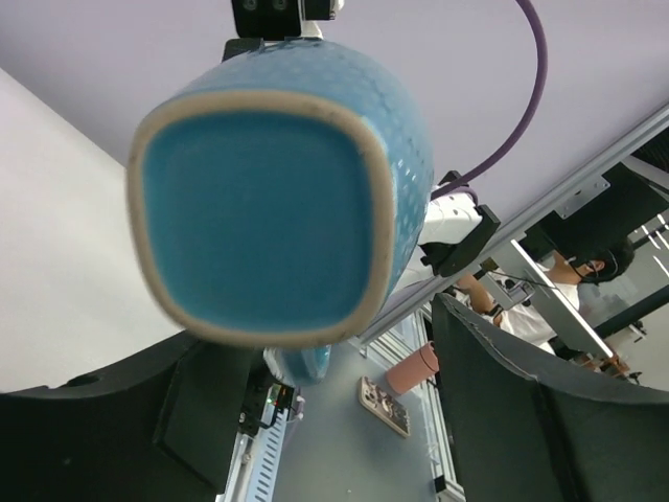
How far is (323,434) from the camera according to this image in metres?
0.684

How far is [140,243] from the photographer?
77mm

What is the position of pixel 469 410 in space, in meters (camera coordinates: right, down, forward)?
(0.033, 0.040, 0.102)

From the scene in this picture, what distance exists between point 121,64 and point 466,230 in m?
0.663

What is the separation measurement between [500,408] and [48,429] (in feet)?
0.250

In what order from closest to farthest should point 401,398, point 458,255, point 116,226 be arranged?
point 458,255 < point 116,226 < point 401,398

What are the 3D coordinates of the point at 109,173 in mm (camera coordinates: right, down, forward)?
(-406, -138, 713)

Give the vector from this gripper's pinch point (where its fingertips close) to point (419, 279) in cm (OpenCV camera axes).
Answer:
(11.2, 2.1, 42.9)

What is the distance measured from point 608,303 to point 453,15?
4.556 metres

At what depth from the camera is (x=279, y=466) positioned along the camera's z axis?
57.7 centimetres

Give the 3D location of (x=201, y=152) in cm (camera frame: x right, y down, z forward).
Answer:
(-2.5, -1.8, 7.2)

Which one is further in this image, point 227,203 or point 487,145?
point 487,145

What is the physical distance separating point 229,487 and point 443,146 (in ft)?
2.127

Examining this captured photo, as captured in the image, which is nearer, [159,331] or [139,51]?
[159,331]

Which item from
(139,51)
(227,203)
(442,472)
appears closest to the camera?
(227,203)

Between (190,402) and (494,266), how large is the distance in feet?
3.298

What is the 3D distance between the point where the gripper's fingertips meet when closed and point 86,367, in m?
0.452

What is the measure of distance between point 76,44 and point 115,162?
210 mm

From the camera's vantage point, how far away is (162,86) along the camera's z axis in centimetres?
73.5

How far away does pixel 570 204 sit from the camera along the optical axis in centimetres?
89.6

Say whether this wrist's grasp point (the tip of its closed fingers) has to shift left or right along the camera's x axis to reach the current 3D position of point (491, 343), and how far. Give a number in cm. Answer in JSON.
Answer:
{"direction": "right", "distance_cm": 3.4}

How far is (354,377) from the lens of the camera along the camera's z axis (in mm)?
862

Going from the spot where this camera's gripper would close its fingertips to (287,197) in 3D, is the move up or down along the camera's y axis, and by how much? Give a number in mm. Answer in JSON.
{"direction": "up", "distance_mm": 29}

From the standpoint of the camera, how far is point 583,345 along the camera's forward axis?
94.4 centimetres

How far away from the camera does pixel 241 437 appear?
0.561 metres

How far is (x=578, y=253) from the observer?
0.885m

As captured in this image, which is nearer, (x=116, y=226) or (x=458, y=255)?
(x=458, y=255)
